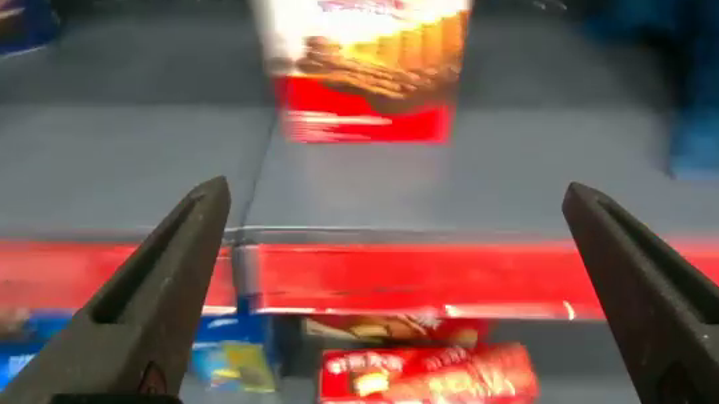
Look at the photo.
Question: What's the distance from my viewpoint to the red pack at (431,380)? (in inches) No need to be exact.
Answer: around 19 in

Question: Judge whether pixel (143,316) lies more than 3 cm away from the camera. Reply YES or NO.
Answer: YES

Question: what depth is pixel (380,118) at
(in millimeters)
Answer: around 279 mm

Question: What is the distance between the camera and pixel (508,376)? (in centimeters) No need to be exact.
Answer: around 48 cm

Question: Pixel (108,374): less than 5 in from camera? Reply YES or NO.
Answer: YES

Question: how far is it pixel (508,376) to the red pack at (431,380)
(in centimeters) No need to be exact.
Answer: around 9 cm

